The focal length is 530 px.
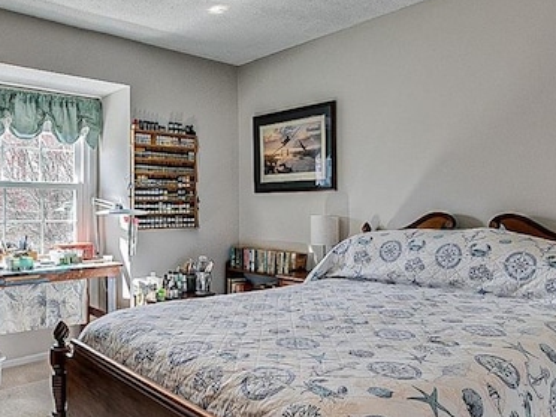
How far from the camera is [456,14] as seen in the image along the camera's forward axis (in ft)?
11.0

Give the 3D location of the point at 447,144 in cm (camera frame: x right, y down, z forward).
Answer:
(103, -39, 338)

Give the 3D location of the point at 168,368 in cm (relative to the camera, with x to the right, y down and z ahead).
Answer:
(-34, 49, 157)

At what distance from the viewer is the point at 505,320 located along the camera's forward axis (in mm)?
2023

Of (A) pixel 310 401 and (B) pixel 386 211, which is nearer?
(A) pixel 310 401

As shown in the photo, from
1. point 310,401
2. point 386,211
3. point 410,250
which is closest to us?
point 310,401

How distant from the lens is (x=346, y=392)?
123 centimetres

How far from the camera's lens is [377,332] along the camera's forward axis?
1844 millimetres

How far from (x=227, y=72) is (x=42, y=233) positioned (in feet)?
6.96

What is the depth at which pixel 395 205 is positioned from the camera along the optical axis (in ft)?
12.0

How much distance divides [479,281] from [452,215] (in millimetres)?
766

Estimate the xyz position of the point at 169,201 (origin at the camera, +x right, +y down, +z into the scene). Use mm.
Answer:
(-893, -59, 4280)

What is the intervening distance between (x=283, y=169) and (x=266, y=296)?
193 centimetres

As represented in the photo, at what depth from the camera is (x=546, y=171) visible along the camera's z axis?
9.75 ft

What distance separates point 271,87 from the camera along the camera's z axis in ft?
14.8

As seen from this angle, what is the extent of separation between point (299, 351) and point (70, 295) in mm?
3049

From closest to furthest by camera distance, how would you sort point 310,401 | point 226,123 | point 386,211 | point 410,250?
point 310,401 < point 410,250 < point 386,211 < point 226,123

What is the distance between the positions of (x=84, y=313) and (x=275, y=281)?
5.24ft

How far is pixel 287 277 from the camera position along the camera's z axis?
3.96 metres

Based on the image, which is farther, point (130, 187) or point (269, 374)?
point (130, 187)

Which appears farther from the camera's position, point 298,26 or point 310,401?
point 298,26

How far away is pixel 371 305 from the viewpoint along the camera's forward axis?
2350 mm

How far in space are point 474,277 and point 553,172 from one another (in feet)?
2.53
